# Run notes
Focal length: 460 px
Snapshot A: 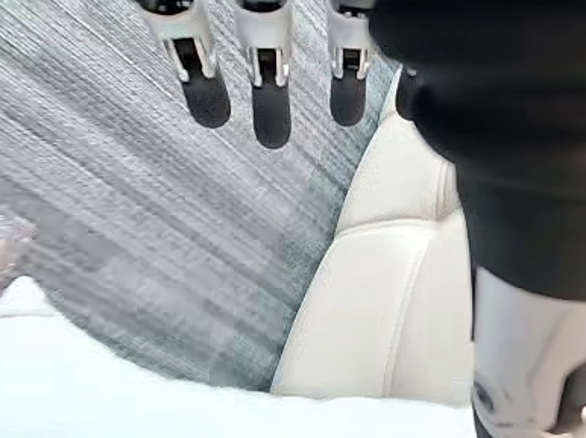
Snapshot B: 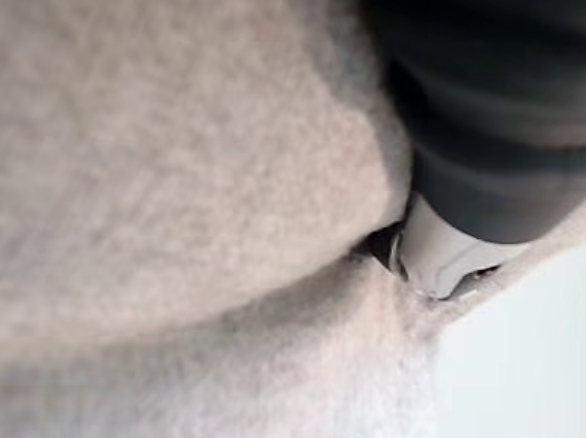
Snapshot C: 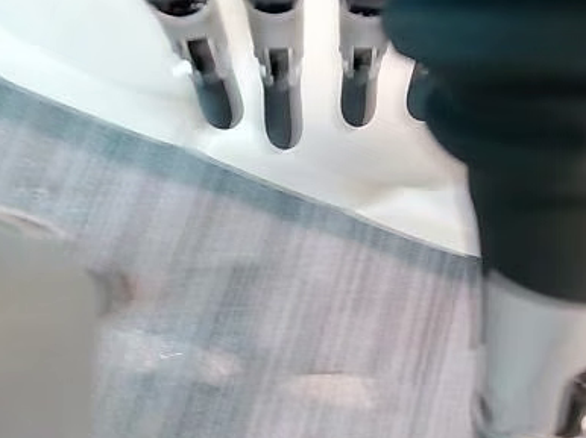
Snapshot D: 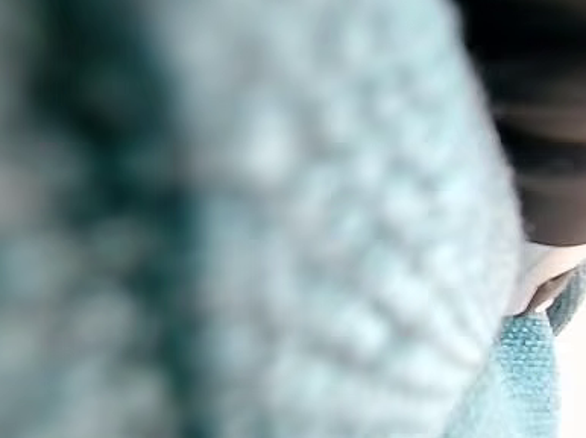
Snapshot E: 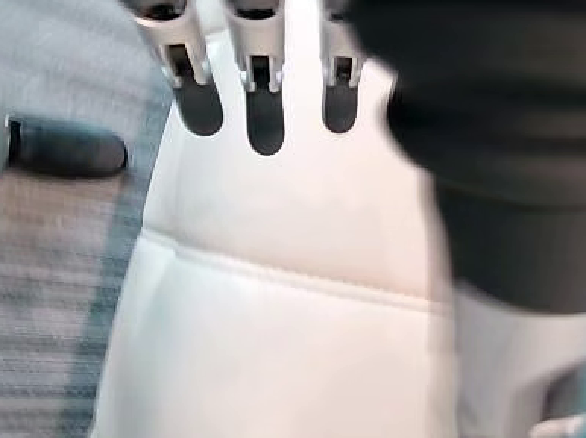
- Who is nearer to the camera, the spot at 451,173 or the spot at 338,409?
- The spot at 451,173
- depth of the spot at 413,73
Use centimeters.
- Approx. 6.9 centimeters
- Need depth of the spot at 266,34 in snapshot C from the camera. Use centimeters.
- Approx. 16.6 centimeters
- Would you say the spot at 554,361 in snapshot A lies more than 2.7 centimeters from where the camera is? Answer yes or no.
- Yes
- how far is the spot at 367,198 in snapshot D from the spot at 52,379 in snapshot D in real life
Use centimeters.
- Approx. 5.3 centimeters
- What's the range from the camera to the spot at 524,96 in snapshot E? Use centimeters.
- Approx. 6.1 centimeters
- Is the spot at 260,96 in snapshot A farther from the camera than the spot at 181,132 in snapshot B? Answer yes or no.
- Yes
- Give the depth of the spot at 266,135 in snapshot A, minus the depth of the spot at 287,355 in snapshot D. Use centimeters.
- 13.8 centimeters
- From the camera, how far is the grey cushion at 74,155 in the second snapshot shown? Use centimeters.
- Approx. 5.6 centimeters
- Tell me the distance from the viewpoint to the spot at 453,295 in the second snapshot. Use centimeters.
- Approx. 9.5 centimeters
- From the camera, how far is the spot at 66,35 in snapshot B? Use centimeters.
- Approx. 5.2 centimeters
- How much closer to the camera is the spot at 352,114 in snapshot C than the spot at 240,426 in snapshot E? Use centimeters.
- 4.6 centimeters
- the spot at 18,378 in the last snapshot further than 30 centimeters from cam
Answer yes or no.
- Yes
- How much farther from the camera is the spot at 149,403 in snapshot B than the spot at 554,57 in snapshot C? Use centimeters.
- 2.8 centimeters
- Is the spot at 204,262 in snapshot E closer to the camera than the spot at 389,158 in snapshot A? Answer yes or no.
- Yes
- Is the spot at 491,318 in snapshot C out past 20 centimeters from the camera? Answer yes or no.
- No
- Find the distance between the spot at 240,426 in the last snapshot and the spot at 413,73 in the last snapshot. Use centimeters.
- Approx. 22.9 centimeters
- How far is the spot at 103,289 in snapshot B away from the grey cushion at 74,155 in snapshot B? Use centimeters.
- Approx. 1.9 centimeters
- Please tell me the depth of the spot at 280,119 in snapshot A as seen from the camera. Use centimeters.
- Approx. 19.3 centimeters
